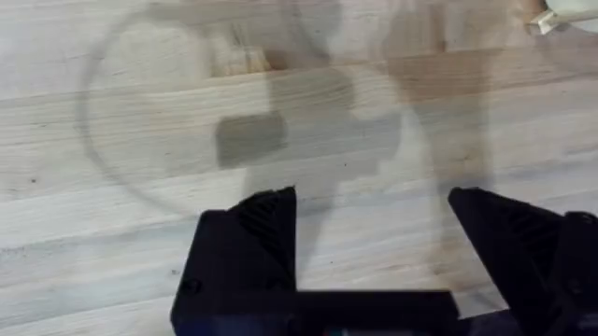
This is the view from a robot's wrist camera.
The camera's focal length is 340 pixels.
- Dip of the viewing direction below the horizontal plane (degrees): 69°
